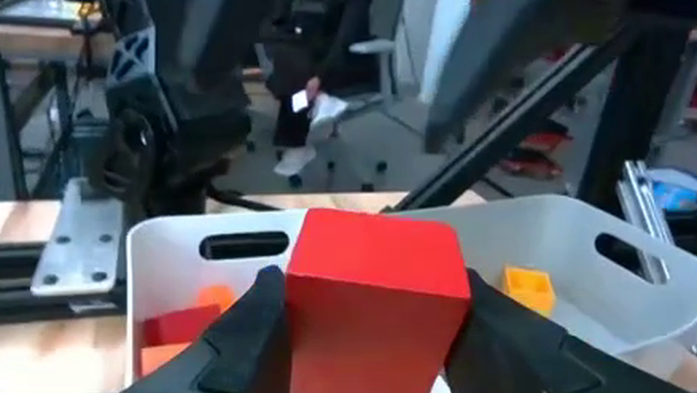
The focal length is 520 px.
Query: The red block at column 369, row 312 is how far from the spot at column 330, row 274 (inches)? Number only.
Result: 0.4
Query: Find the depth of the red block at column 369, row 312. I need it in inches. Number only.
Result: 3.6
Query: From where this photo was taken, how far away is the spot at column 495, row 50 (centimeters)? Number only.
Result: 11.9
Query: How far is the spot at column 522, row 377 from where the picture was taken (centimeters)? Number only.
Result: 6.9
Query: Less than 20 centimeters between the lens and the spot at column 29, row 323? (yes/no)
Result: No
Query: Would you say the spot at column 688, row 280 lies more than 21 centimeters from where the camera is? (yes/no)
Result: Yes
